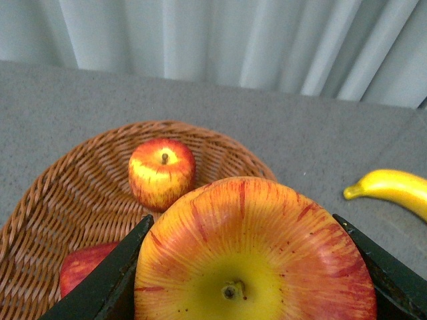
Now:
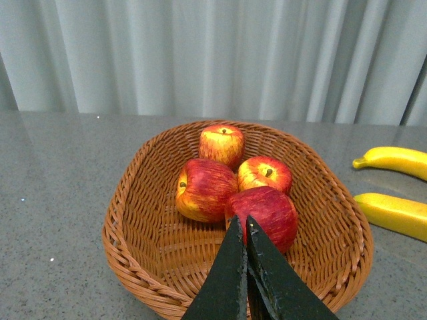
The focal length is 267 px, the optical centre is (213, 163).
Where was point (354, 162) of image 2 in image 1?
[346, 191]
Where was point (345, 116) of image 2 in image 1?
[351, 91]
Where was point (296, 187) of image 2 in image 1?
hidden
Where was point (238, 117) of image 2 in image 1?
[212, 81]
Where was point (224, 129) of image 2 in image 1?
[165, 153]
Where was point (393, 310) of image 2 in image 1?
out of view
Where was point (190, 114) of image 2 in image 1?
[150, 71]
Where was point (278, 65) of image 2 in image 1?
[273, 16]
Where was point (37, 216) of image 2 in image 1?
out of view
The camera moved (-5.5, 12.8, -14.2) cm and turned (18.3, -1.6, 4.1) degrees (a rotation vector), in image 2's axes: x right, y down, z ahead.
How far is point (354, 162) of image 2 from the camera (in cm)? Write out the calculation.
Match in image 1: (346, 191)
Lens distortion: small
With the camera's turn undone = (346, 191) rotated by (-18.3, 1.6, -4.1) degrees = (372, 273)
Parallax in y = 273 - 162 = 111 px
Pixels from centre = 273 - 163 = 110 px
Depth = (focal length · move down - pixels from centre · move ahead) / parallax = (267 · 12.8 - 110 · (-14.2)) / 111 = (3417.6 - (-1562)) / 111 = 4979.6 / 111 = 44.9 cm
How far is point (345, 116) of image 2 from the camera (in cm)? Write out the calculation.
Match in image 1: (351, 91)
Lens distortion: small
With the camera's turn undone = (351, 91) rotated by (-18.3, 1.6, -4.1) degrees = (353, 168)
Parallax in y = 168 - 116 = 52 px
Pixels from centre = 168 - 163 = 5 px
Depth = (focal length · move down - pixels from centre · move ahead) / parallax = (267 · 12.8 - 5 · (-14.2)) / 52 = (3417.6 - (-71)) / 52 = 3488.6 / 52 = 67.1 cm
